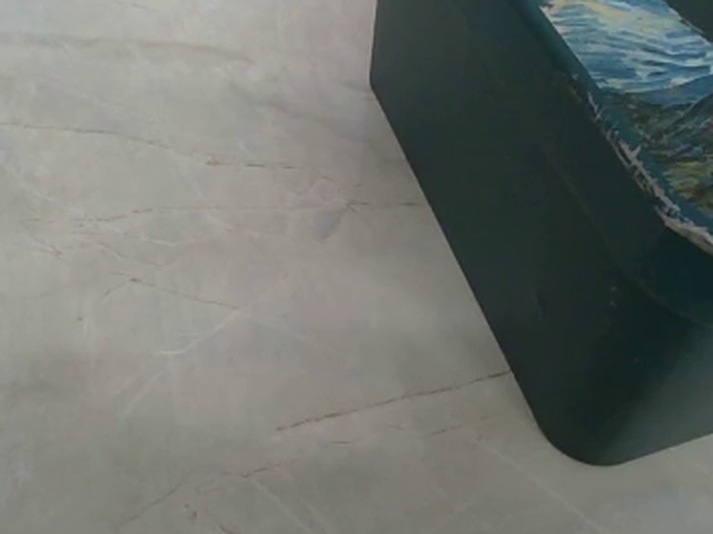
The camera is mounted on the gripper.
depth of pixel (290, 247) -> Roughly 7.3in.
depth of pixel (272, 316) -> Roughly 6.8in.
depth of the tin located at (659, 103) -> Roughly 4.4in.
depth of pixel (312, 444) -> Roughly 6.2in.
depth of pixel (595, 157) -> Roughly 4.4in.
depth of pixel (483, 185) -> Roughly 6.2in.
